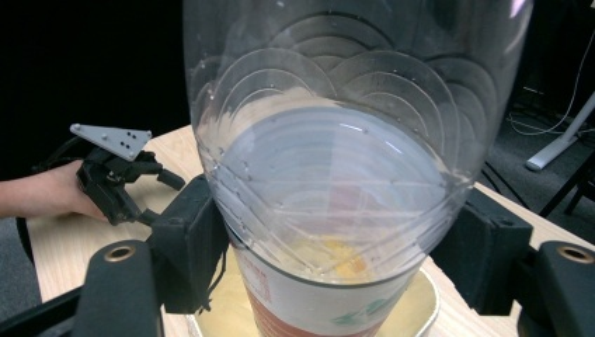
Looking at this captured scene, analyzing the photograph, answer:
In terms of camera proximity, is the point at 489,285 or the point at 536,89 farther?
the point at 536,89

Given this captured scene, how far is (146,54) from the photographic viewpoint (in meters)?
0.664

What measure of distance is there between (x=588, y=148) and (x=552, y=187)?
1.562 feet

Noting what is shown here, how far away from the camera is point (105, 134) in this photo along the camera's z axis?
0.359 meters

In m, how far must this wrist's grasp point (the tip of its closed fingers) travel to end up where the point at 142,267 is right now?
0.067

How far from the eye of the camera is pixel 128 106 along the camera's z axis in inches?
27.39

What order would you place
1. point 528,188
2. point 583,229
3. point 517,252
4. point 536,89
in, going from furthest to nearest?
point 536,89
point 528,188
point 583,229
point 517,252

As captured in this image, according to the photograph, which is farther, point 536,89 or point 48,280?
point 536,89

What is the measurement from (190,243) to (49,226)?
19.51 inches

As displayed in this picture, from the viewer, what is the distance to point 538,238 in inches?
16.82

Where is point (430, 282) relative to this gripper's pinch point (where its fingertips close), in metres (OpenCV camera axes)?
(0.088, 0.077, 0.108)

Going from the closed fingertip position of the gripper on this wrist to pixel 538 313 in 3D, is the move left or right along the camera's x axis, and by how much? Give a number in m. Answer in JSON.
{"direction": "right", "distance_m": 0.041}

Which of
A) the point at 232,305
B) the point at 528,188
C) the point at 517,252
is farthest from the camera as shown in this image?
the point at 528,188

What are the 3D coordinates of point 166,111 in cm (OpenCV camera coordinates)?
(-32.6, -14.1, 75.9)

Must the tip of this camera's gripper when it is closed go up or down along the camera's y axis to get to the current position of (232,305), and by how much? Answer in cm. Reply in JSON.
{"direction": "down", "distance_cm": 12.7}

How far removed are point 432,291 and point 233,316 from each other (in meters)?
0.182

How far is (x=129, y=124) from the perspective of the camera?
28.31 inches

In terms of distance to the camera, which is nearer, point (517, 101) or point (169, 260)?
point (169, 260)

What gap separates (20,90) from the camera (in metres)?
0.562

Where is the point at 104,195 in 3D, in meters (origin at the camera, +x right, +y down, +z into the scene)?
(-0.239, 0.034, 0.376)

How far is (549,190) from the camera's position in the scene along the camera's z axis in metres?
1.368

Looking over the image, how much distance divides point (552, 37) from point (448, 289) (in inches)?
77.63

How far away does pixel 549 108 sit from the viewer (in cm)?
182.7

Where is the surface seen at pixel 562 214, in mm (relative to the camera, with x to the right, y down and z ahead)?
(1091, 189, 1246)

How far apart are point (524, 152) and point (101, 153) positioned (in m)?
1.853

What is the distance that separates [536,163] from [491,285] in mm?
1774

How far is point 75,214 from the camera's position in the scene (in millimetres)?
450
